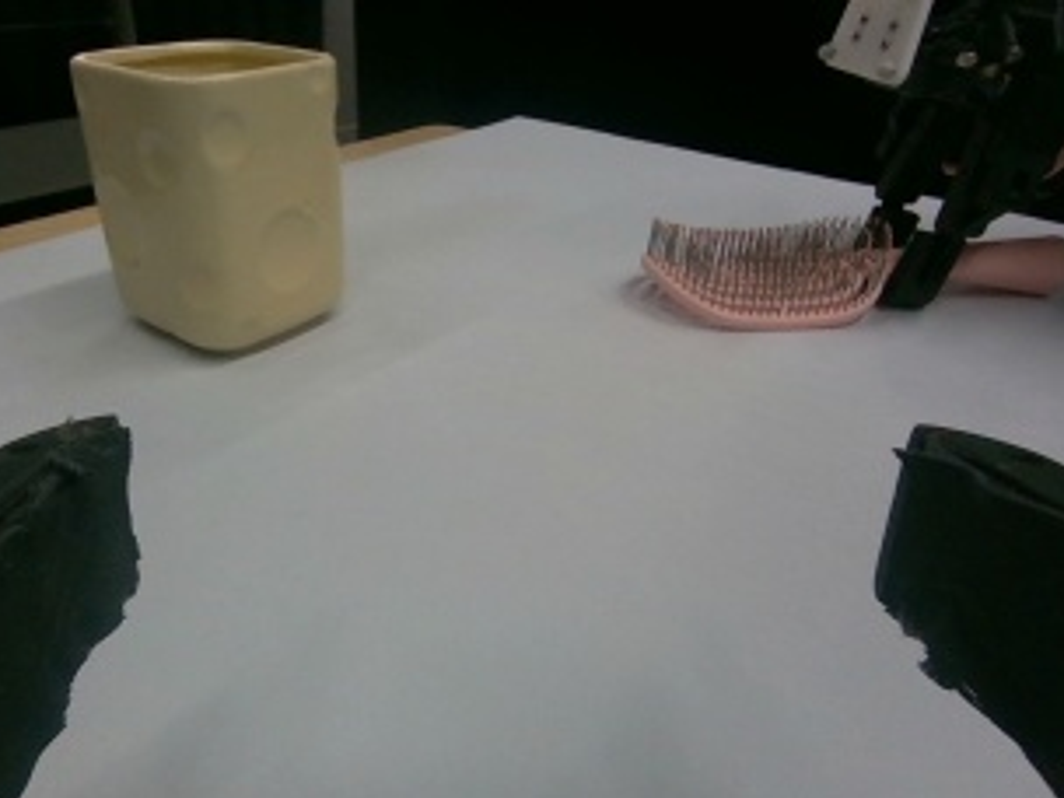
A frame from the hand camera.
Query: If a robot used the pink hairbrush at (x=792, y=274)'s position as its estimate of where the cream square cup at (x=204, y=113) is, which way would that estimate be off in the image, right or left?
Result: right
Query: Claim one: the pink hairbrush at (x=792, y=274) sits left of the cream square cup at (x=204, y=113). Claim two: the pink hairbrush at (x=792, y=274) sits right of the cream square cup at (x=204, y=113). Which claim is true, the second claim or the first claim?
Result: the second claim
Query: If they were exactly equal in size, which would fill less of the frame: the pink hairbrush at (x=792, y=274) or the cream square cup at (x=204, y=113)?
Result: the pink hairbrush
